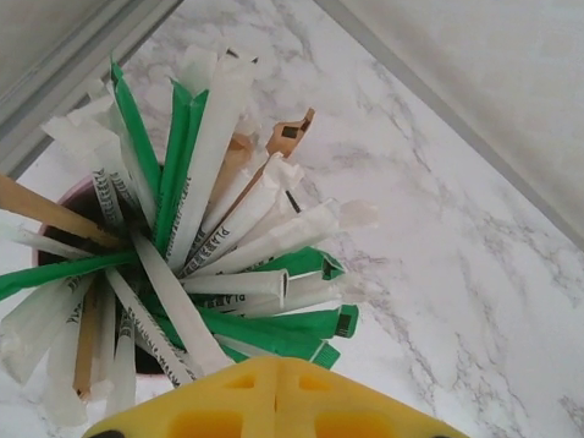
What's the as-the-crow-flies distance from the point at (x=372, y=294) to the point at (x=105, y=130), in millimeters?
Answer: 323 millimeters
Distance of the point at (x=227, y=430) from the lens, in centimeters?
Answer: 7.0 centimeters
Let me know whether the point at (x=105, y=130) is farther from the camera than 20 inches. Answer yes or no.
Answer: No
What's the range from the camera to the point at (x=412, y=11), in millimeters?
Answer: 474 millimeters
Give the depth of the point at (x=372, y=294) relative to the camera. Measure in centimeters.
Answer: 44.6 centimeters
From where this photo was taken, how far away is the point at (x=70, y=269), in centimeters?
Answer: 17.5 centimeters
